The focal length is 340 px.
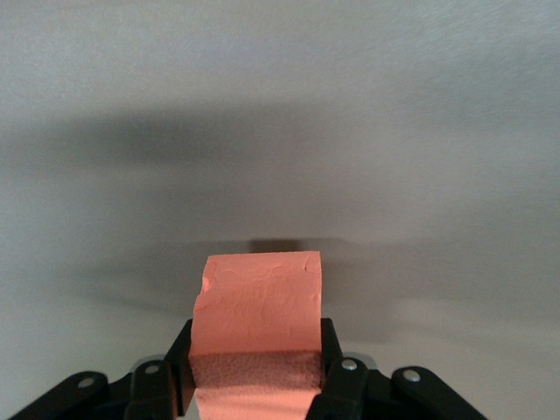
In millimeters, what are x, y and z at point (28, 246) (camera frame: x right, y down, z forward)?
(-176, 24, 232)

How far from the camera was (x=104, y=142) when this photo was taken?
0.197 m

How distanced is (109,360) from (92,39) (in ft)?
0.760

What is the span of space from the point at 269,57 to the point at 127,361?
0.246 meters

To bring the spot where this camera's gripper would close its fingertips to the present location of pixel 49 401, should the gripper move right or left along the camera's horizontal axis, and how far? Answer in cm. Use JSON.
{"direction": "left", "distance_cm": 5.7}

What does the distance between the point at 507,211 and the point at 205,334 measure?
0.164 m

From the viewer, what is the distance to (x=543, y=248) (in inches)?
7.19

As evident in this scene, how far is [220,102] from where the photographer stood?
17.9cm

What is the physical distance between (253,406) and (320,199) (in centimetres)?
10.7

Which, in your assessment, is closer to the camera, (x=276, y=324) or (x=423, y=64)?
(x=276, y=324)

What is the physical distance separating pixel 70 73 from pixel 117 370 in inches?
8.71

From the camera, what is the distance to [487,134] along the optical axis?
0.166 m

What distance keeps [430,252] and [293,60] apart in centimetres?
12.9

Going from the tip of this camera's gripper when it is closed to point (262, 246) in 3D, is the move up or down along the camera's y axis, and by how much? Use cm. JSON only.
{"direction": "up", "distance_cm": 3.9}

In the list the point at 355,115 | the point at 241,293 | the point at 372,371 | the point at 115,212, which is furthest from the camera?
the point at 115,212

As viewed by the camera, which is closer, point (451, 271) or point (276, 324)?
point (276, 324)

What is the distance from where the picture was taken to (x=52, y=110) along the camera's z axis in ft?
0.640

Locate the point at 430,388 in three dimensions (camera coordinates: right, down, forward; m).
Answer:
(0.044, 0.053, 0.100)

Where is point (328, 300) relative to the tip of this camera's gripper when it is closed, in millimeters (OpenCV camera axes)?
(40, -3, 53)

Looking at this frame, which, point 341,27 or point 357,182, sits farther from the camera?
point 357,182

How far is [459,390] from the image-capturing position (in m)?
0.227

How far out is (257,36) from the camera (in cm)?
16.3

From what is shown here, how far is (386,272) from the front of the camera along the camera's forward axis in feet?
0.667

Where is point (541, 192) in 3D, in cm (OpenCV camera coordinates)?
(13.3, -1.0, 17.2)

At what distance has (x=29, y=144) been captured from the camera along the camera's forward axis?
0.675ft

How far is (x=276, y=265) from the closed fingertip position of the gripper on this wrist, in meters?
0.034

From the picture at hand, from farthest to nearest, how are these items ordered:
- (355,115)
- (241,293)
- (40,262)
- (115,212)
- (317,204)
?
(40,262), (115,212), (317,204), (355,115), (241,293)
